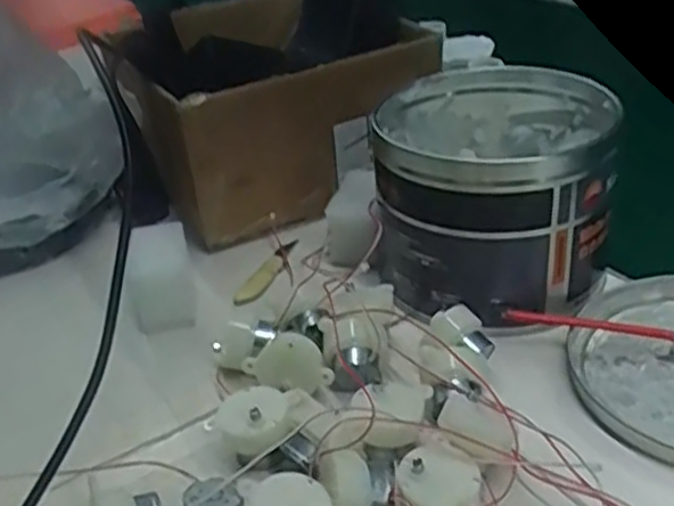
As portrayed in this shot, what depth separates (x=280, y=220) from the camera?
53.3 centimetres

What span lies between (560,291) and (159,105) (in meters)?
0.303

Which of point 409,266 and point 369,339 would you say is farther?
point 409,266

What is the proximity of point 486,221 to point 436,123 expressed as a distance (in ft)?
0.332

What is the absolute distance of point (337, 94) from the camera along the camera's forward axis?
51.3 centimetres

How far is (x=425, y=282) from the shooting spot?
0.427 meters

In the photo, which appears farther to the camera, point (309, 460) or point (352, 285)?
point (352, 285)

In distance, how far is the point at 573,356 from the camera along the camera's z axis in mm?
404

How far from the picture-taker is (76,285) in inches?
22.65

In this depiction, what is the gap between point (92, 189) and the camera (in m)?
0.535

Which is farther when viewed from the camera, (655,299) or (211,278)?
(211,278)

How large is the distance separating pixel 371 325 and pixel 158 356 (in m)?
0.127

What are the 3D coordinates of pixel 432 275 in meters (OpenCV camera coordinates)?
(0.051, 0.012, 0.424)

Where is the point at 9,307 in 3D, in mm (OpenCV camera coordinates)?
(-237, 39, 560)

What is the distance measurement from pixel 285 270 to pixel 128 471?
18.2 cm

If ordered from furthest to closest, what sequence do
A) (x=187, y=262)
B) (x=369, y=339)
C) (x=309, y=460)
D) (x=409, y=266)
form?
(x=187, y=262), (x=409, y=266), (x=369, y=339), (x=309, y=460)

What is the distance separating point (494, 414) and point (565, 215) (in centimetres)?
11.1

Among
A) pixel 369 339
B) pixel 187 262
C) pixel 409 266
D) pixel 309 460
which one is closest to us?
pixel 309 460

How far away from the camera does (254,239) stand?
1.735 feet

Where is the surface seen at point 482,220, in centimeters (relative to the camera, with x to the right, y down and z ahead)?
(7.6, -1.7, 42.0)

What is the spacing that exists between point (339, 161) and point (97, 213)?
17.2cm

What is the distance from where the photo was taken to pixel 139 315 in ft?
1.471

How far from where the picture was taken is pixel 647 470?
1.091 feet
